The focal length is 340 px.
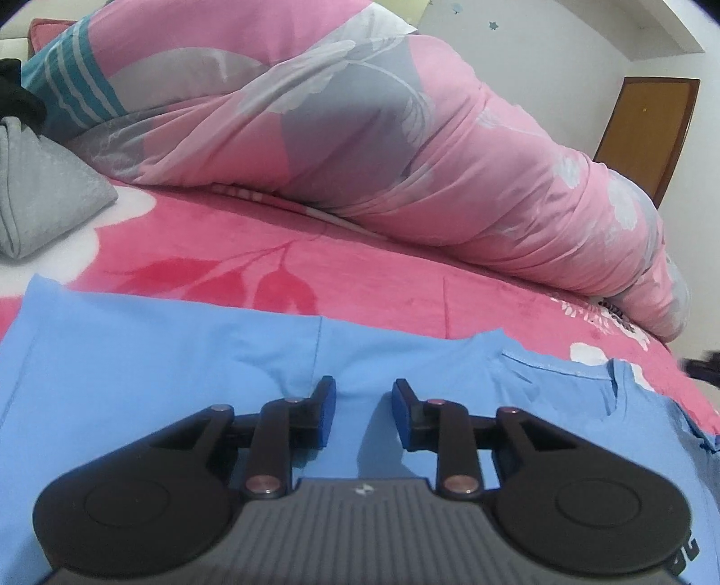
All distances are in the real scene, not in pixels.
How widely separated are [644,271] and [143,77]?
0.872 metres

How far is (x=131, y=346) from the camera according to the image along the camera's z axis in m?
0.129

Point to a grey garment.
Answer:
(45,189)

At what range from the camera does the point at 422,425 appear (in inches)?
4.00

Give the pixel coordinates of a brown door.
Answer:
[644, 126]

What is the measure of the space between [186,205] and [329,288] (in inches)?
6.26

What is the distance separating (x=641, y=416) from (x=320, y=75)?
437 mm

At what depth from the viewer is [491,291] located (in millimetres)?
344

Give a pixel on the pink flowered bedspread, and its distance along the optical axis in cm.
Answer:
[360, 279], 26.5 cm

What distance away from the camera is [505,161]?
0.298 m

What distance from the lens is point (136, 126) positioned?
0.243 m

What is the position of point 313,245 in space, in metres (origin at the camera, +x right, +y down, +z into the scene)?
(-0.041, -0.053, 0.283)

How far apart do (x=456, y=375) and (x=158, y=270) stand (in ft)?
0.652

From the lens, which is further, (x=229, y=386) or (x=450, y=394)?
(x=450, y=394)

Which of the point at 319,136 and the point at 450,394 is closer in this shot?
the point at 450,394

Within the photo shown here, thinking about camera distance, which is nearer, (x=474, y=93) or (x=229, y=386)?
(x=229, y=386)

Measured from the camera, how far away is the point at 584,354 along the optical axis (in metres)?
0.311

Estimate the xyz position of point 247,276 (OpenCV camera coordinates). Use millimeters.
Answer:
(-76, -21, 214)

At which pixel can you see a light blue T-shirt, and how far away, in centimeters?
[158,360], 13.1 centimeters

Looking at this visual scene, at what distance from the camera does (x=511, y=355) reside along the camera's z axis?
0.240m

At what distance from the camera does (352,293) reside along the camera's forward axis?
0.243m
